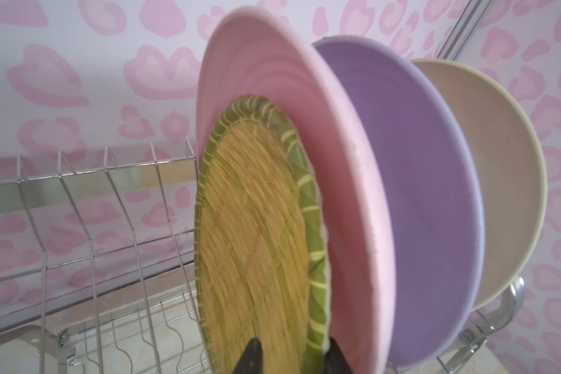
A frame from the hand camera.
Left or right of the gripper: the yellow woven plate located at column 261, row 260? left
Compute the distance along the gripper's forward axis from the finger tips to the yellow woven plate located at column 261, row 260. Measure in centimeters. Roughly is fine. 5
